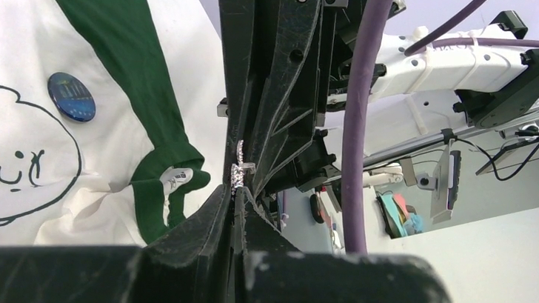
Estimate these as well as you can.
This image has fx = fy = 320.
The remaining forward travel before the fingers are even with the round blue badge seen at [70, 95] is 0.116 m.
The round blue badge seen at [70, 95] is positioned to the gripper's left.
